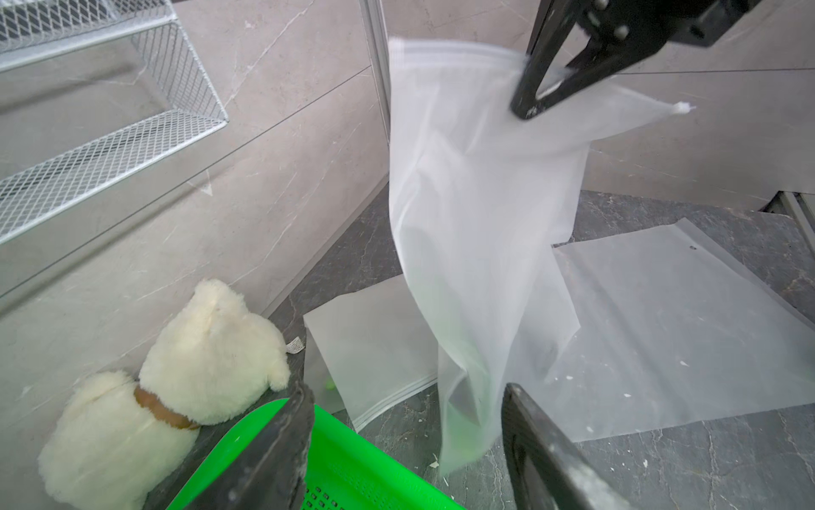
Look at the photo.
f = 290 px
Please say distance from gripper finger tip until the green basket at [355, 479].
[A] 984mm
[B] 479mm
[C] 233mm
[C] 233mm
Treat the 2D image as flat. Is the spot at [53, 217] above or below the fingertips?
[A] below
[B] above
[B] above
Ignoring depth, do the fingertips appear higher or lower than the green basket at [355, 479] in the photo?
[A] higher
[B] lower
[A] higher
